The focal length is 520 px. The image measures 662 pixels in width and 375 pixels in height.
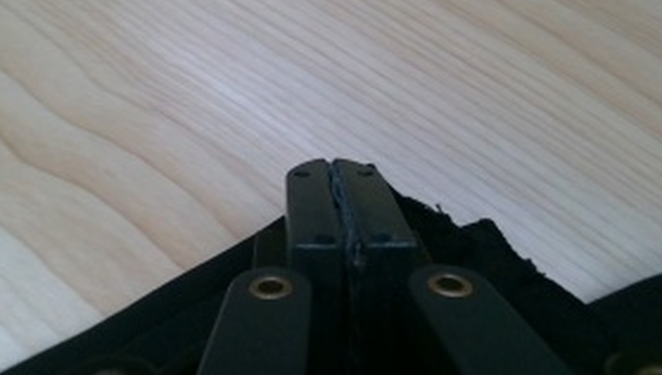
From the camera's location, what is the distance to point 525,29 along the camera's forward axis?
14.5 cm

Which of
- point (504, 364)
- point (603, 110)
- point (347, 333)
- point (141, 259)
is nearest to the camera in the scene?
point (504, 364)

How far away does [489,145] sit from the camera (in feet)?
0.43

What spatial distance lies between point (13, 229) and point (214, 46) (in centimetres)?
6.9

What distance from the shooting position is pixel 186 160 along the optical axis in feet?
0.41

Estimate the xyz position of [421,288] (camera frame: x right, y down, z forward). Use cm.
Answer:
(1.2, 1.3, 6.9)

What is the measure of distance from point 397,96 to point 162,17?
0.07 m

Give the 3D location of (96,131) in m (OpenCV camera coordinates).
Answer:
(-0.061, -0.014, 0.127)

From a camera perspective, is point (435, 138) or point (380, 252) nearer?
point (380, 252)

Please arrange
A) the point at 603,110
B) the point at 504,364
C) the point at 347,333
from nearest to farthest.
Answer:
the point at 504,364 → the point at 347,333 → the point at 603,110

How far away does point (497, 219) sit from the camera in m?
0.12

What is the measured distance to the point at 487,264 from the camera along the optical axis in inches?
3.82

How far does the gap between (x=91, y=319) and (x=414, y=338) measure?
0.249 feet

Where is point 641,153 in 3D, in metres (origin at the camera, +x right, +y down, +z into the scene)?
(0.075, -0.009, 0.132)

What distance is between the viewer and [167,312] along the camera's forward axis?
9.3 centimetres

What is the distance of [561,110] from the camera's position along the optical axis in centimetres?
13.5

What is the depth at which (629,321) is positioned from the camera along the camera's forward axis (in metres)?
0.09

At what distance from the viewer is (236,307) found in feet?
0.21

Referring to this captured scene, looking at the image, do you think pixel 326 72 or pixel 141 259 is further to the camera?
pixel 326 72

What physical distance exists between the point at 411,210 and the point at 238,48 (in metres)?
0.07

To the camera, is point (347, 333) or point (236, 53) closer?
point (347, 333)

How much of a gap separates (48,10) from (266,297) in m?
0.12
